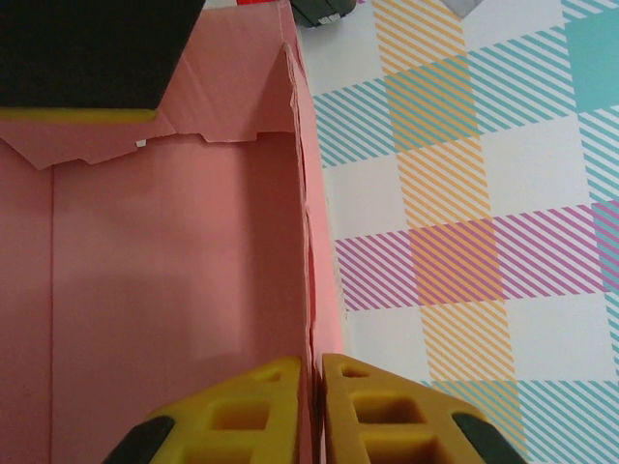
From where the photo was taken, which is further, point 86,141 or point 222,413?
point 86,141

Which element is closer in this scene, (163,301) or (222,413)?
(222,413)

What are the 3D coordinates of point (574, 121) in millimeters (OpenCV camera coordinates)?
(254, -105, 354)

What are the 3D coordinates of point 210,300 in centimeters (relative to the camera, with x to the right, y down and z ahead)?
(-3.5, 2.4, 13.9)

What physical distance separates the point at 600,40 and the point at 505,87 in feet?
0.268

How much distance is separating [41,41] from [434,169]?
0.387m

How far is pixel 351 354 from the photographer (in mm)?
452

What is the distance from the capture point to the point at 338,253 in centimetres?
45.1

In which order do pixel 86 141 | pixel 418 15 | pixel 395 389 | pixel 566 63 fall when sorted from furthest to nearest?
pixel 418 15
pixel 566 63
pixel 86 141
pixel 395 389

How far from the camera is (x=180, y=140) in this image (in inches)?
5.82

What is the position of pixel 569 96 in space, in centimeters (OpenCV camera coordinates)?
(24.9, -12.9, 35.5)

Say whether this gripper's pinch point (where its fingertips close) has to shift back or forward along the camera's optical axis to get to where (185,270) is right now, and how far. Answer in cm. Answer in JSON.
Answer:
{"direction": "forward", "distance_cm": 4.9}

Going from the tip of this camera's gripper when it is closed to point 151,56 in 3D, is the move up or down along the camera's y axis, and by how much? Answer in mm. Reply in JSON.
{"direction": "up", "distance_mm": 71}

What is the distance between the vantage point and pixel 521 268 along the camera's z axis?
1.248ft

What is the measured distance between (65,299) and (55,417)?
0.042m

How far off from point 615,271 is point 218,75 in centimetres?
40.0

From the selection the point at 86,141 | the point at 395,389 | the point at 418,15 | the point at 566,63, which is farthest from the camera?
the point at 418,15

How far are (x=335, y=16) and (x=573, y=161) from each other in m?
0.276

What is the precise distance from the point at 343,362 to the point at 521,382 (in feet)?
1.288

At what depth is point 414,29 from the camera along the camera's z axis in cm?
40.4

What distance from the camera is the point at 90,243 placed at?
0.478ft

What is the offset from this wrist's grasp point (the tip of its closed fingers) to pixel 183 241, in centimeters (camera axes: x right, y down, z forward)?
(-4.7, -3.2, 5.1)

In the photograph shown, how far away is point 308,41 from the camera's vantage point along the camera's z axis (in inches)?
17.60

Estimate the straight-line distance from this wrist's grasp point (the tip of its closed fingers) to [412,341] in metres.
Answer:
0.366

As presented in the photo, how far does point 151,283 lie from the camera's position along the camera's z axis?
142 mm

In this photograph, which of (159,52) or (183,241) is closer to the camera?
(159,52)

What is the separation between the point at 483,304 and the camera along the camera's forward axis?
397 millimetres
